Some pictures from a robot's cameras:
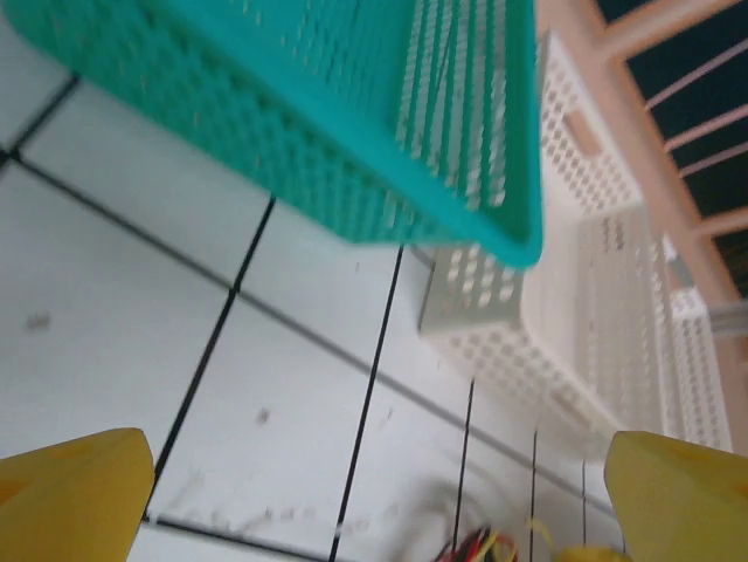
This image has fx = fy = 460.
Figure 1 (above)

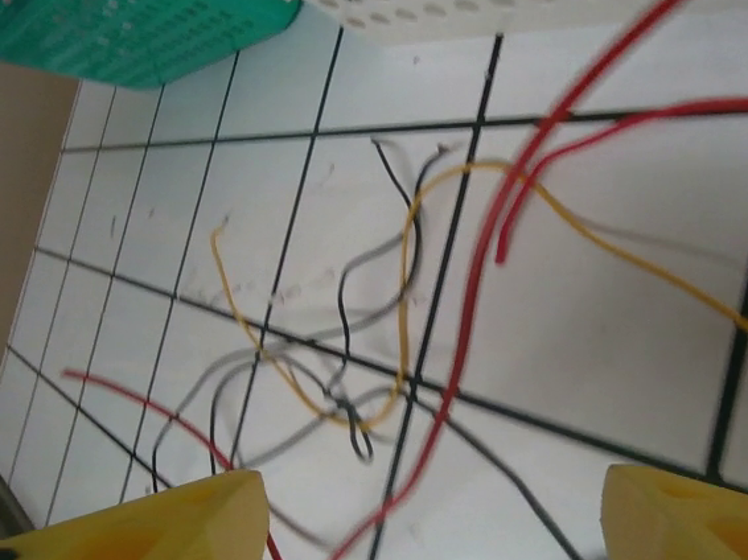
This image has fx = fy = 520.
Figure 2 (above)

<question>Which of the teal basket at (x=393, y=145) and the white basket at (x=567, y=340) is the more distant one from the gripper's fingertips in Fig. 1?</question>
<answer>the white basket</answer>
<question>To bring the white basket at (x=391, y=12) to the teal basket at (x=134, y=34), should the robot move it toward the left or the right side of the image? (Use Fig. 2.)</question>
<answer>left</answer>
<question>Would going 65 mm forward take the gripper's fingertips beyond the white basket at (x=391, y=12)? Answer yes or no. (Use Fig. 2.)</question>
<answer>no</answer>
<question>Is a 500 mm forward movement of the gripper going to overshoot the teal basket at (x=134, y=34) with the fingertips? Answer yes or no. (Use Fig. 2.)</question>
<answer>yes</answer>
